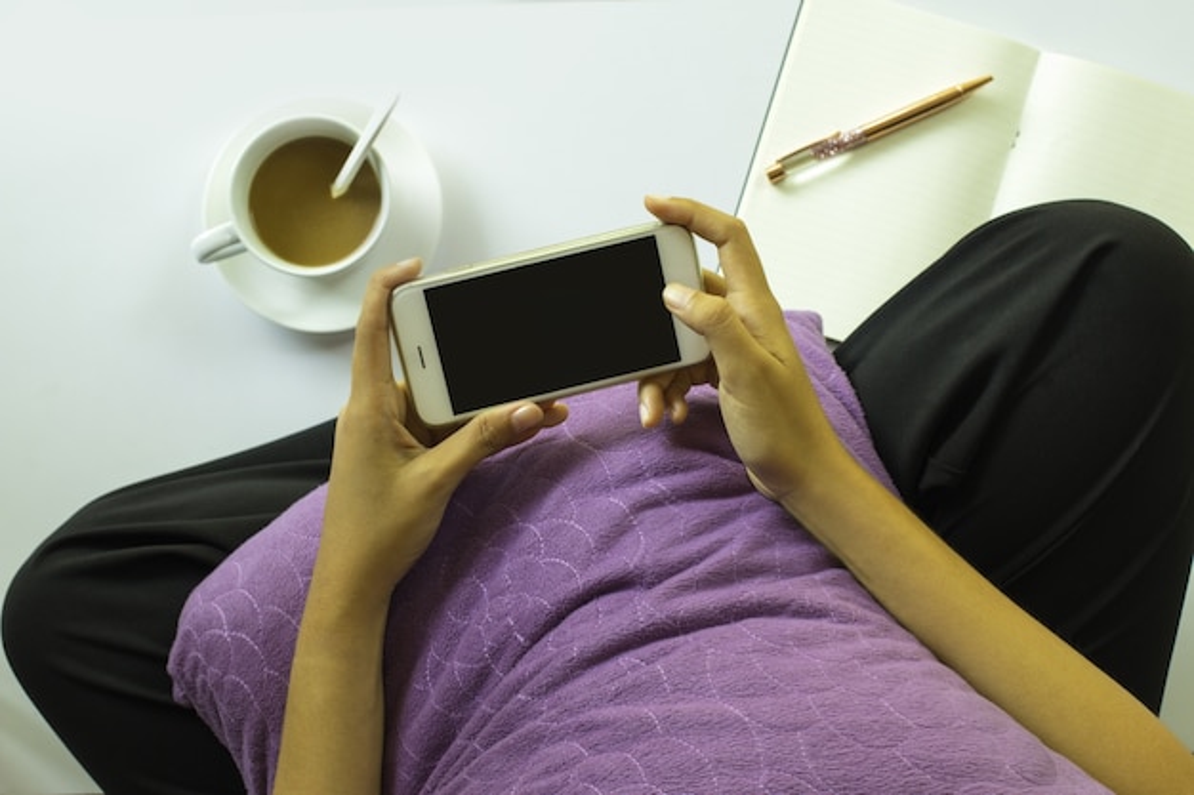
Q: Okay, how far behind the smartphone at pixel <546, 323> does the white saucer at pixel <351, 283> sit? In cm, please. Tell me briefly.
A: My estimate is 11.0 cm.
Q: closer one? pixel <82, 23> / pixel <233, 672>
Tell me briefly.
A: Pixel <233, 672> is in front.
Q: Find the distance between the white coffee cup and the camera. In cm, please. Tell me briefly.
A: Roughly 68.7 cm from the viewpoint.
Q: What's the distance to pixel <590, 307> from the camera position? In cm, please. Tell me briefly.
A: Roughly 58.8 cm from the viewpoint.
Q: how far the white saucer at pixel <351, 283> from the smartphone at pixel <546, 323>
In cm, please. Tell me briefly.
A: Straight line: 16.0 cm.
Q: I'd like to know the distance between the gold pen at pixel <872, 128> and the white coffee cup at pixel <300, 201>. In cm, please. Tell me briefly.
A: Just about 32.1 cm.
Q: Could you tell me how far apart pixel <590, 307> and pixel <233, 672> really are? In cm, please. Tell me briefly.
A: Roughly 24.5 cm in a straight line.
